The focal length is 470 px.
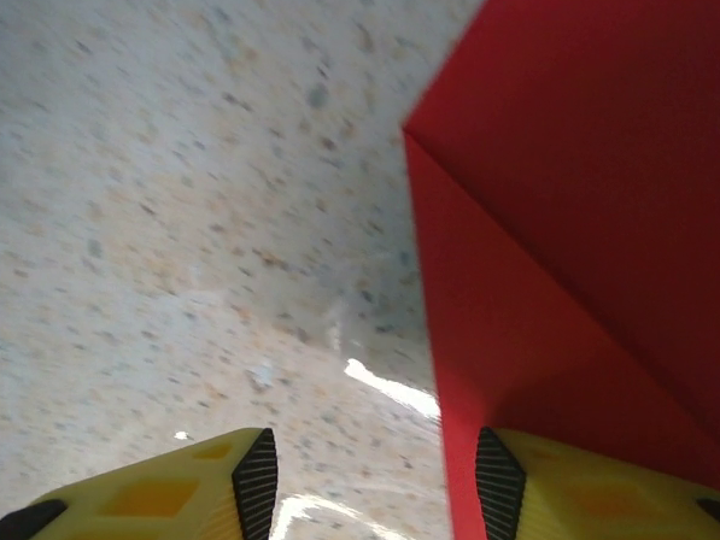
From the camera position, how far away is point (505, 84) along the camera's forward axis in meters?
0.081

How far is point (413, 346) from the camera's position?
10.3cm

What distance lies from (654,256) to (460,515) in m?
0.071

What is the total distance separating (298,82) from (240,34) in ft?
0.057

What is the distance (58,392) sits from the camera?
0.548 ft

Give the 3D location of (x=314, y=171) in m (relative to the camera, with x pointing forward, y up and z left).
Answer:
(0.102, 0.021, 0.010)

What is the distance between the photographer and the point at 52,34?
12.5cm

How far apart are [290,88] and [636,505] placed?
0.095m

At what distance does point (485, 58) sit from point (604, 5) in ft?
0.063

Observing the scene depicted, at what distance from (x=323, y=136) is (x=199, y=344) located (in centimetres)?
6.8

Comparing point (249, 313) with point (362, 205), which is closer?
point (362, 205)

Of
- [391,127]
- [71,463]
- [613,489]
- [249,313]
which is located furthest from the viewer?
[71,463]

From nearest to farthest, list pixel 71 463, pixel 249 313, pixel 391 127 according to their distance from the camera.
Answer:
pixel 391 127 < pixel 249 313 < pixel 71 463

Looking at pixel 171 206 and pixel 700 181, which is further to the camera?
pixel 171 206

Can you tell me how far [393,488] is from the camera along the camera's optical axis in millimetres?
114

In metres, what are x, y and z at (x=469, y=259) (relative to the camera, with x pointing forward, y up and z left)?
(0.090, 0.002, -0.021)

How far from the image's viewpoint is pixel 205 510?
6.0cm

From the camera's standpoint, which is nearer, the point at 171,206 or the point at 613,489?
the point at 613,489

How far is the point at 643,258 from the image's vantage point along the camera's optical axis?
0.249 ft

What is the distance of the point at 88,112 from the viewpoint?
127mm

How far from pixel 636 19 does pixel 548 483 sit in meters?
0.071

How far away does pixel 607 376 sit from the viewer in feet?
0.271

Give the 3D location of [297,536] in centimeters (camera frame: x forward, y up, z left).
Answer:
(13.4, -7.7, 1.8)
